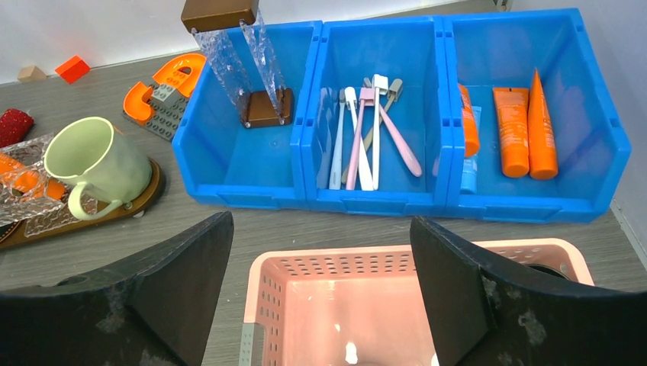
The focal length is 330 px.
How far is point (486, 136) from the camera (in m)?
0.444
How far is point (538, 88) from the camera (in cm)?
42.1
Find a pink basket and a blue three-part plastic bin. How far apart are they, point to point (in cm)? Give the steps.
Pink basket: at (336, 314), depth ~ 36.2 cm
Blue three-part plastic bin: at (257, 168), depth ~ 47.3 cm
Gap in the image plane ~ 19.9 cm
Depth gap = 47.3 - 36.2 = 11.1 cm
Total distance = sqrt(gap in the image plane**2 + depth gap**2) = sqrt(19.9**2 + 11.1**2) = 22.8 cm
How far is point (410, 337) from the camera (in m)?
0.341
